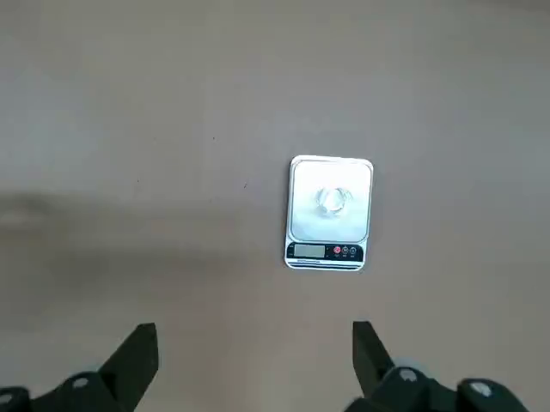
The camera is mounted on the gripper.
- How far away does the scale at <329, 188> sit from the point where this was shot?
a: 57.3 centimeters
b: 108.9 centimeters
c: 206.9 centimeters
d: 30.2 centimeters
- a
- Work out how long the scale at <329, 188> is.
a: 87.3 centimeters
b: 32.8 centimeters
c: 20.1 centimeters
d: 53.5 centimeters
- c
- How about the scale at <329, 188>, does it exceed 8 centimeters across?
a: No
b: Yes
- b
